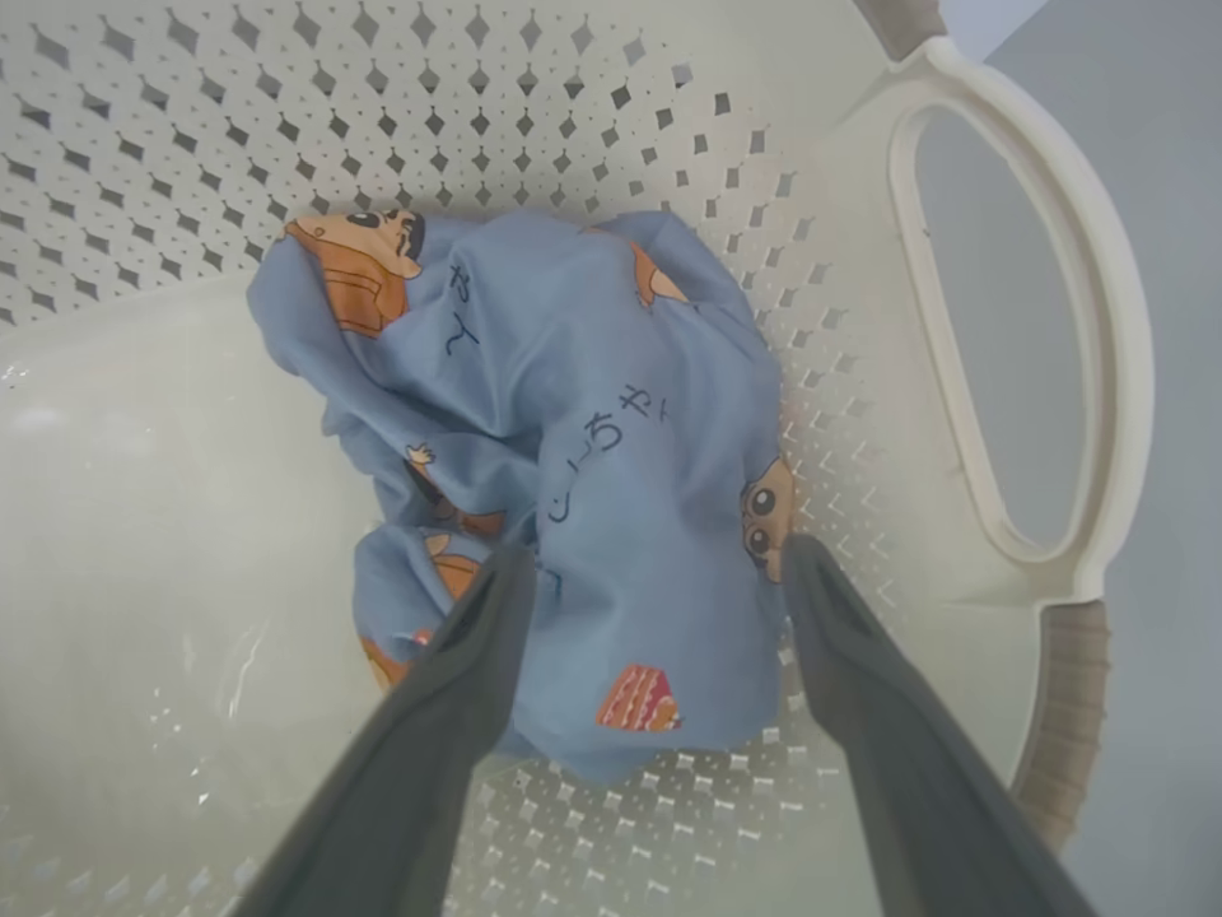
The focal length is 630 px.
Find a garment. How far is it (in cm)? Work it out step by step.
Position in the image: (532, 354)
Opposite edges: (476, 224), (652, 753)
Size in pixels = sqrt((652 - 476)**2 + (753 - 224)**2) = 558 px
Actual size ~ 13.0 cm
Depth = focal length * actual size / size in pixels = 630 * 13.0 / 558 = 14.7 cm
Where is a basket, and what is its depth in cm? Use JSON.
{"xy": [120, 696], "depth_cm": 18.1}
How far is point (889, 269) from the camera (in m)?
0.135
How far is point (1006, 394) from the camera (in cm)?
29.2
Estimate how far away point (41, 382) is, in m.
0.178
